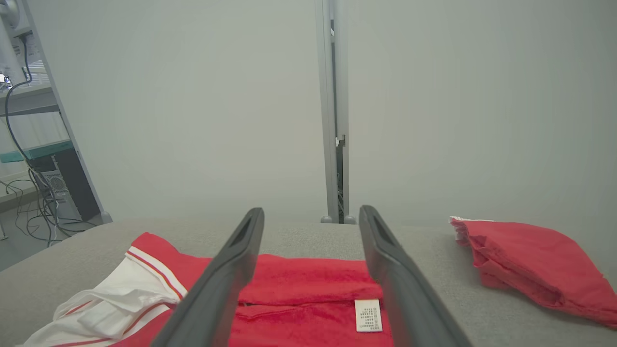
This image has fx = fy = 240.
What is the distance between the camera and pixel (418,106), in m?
0.605 m
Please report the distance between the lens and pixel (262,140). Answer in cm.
72.1 cm
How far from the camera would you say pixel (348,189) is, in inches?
28.5 in
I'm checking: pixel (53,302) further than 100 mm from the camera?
Yes
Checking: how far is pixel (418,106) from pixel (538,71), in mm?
265 mm
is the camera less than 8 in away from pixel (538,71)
No
